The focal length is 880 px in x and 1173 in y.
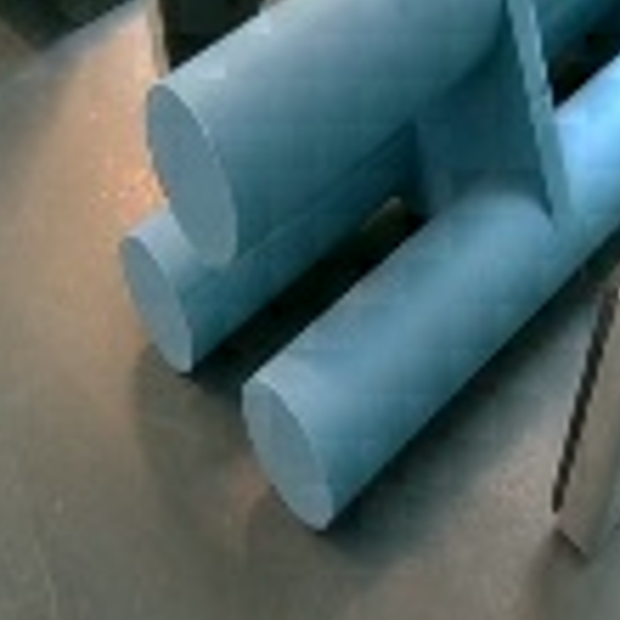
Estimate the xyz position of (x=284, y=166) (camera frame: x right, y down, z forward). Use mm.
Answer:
(-3, -13, 110)

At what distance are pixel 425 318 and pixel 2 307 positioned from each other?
7.5 centimetres

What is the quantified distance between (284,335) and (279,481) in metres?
0.028

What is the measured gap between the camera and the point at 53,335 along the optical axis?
0.151 metres

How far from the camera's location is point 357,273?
0.522 feet

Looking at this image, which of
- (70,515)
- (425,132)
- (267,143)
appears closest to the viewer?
(267,143)

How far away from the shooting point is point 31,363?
0.482ft

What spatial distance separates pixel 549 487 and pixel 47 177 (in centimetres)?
10.5

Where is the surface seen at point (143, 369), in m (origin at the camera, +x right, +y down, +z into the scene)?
(-0.027, 0.007, 0.146)

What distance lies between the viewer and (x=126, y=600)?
121 mm

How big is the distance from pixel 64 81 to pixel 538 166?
107mm

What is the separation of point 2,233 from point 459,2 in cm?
9.0

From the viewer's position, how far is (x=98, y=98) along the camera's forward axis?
19.1 centimetres

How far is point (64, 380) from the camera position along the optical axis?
0.145 metres

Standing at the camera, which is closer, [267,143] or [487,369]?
[267,143]

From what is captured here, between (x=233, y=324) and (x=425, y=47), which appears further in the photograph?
(x=233, y=324)

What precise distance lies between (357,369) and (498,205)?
33mm

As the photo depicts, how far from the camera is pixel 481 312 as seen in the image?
0.130 m

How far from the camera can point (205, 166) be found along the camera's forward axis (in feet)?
0.354

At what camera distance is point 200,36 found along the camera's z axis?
17.5 centimetres

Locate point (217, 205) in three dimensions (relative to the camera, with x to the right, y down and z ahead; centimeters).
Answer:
(-1.1, -0.9, 11.0)

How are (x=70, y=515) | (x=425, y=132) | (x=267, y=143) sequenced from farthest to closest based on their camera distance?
(x=425, y=132)
(x=70, y=515)
(x=267, y=143)
